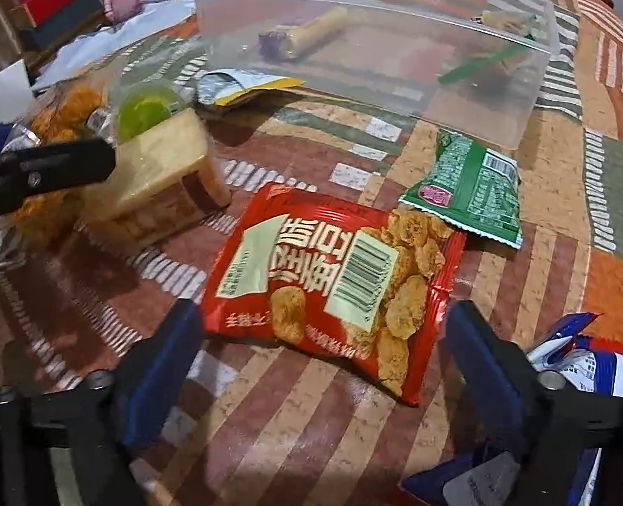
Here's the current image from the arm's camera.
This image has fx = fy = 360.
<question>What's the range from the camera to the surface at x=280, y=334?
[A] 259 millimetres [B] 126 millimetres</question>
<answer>[B]</answer>
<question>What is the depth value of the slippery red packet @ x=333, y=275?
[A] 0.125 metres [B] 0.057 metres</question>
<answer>[A]</answer>
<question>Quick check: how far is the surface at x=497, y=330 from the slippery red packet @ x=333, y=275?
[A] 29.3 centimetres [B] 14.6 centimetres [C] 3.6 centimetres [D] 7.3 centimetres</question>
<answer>[D]</answer>
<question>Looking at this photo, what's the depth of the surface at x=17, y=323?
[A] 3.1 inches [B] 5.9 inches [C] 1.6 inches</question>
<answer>[B]</answer>
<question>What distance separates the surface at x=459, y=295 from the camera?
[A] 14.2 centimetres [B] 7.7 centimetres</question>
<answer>[A]</answer>
